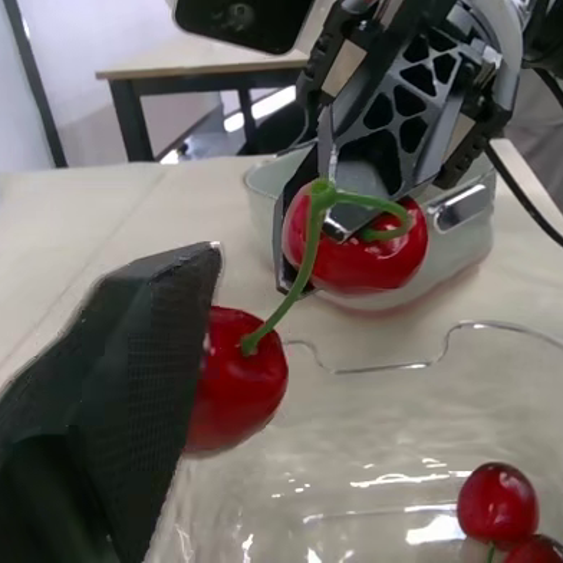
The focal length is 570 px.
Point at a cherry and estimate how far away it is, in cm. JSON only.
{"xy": [496, 504], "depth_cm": 20.9}
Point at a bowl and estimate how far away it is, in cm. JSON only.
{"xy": [352, 477], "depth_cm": 25.1}
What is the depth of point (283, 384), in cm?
11.2
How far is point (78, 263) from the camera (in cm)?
47.0
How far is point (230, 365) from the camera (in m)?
0.102
